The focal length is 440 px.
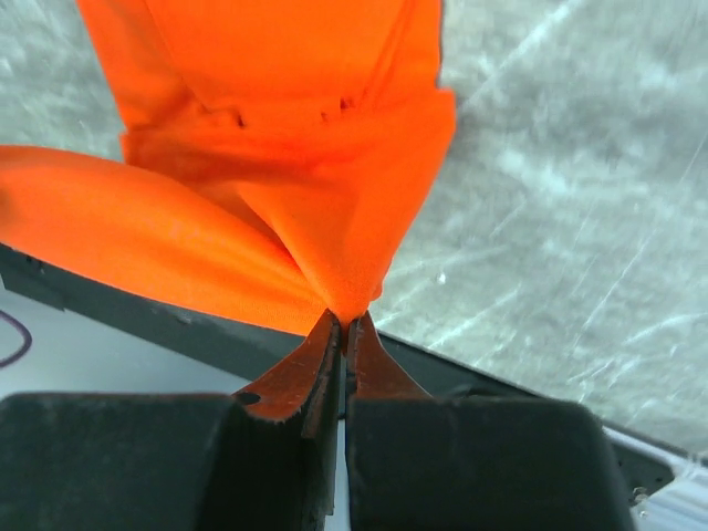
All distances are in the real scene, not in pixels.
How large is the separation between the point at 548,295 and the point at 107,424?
0.33 m

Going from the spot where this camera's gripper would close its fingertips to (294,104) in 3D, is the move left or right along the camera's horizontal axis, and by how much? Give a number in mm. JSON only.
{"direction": "left", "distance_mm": 38}

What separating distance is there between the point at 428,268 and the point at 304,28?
182 mm

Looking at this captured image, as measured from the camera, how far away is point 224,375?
1.464ft

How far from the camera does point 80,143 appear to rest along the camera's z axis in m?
0.34

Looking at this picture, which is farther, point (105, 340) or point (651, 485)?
point (105, 340)

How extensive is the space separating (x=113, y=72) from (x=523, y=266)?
0.31 meters

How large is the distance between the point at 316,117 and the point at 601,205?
192 millimetres

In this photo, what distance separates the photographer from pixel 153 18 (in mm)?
262

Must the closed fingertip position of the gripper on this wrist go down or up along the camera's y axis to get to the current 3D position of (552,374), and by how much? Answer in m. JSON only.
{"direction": "down", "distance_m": 0.075}

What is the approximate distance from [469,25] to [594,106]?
0.284 ft

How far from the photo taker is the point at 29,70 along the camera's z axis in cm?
31.1

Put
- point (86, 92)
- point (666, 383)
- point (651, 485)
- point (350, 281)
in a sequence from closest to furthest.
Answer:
point (350, 281), point (86, 92), point (666, 383), point (651, 485)

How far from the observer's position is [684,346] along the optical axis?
0.32m

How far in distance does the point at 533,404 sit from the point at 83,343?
541 millimetres

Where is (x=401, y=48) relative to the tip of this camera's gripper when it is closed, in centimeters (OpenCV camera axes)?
(2.7, -14.4, 10.2)

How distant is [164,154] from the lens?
299 mm

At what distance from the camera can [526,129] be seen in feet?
0.87

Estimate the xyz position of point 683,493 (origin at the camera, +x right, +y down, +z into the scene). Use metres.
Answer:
(0.298, 0.215, 0.401)

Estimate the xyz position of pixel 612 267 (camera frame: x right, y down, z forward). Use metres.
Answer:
(0.174, 0.003, 0.301)

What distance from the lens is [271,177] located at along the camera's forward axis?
0.27 meters

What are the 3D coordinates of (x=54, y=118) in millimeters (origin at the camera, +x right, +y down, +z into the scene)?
(-236, -111, 329)

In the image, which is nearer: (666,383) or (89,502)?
(89,502)

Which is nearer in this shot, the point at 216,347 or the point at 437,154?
the point at 437,154

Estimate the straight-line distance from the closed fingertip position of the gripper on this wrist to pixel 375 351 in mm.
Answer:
47

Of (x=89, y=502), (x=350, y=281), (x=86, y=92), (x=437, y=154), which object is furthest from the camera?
(x=86, y=92)

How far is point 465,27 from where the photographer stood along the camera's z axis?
0.799ft
